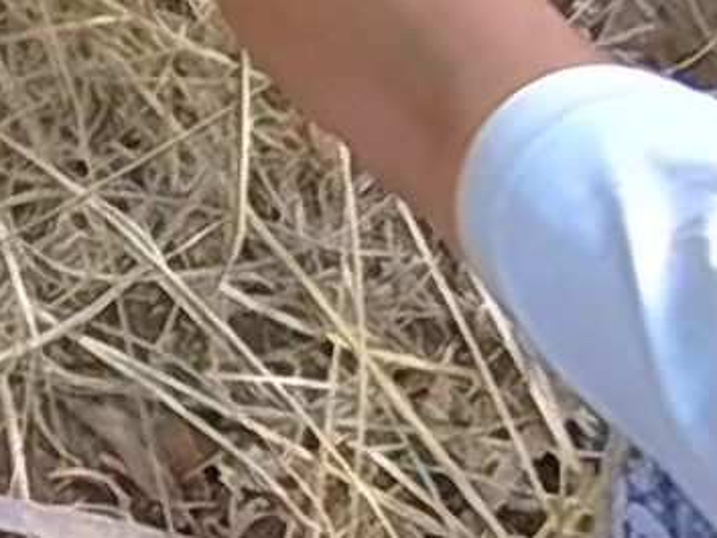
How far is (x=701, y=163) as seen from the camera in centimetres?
33.8

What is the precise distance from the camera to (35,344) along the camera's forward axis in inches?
28.85

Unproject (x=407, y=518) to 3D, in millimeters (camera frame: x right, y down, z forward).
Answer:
(23, 134, 766)

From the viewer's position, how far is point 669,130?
353 mm

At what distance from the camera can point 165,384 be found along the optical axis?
746 millimetres

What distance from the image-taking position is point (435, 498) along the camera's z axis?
2.524ft

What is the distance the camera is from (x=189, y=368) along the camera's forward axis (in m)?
0.752

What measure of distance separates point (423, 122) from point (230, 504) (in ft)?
1.229

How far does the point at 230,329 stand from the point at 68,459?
114mm

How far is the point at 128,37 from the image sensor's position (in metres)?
0.752

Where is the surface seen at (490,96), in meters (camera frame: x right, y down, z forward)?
(0.037, -0.051, 0.406)

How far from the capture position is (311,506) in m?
0.739

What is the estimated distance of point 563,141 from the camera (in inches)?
14.19

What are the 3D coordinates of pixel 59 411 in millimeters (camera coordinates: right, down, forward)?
(-164, 79, 737)
